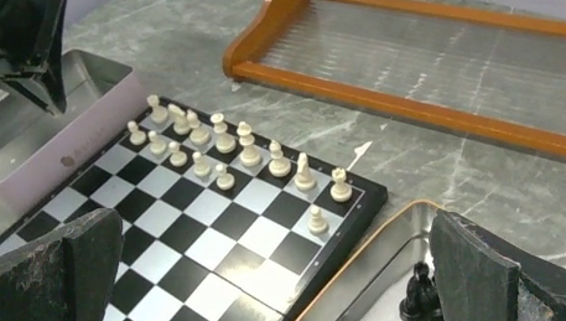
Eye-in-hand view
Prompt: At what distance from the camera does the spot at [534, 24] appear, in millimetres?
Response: 575 mm

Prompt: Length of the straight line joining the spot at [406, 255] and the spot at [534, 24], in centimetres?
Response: 32.3 cm

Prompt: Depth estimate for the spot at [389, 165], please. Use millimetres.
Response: 492 mm

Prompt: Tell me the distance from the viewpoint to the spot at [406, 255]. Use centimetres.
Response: 42.1 cm

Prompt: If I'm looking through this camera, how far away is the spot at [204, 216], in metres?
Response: 0.466 m

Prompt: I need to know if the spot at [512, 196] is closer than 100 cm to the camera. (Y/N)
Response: Y

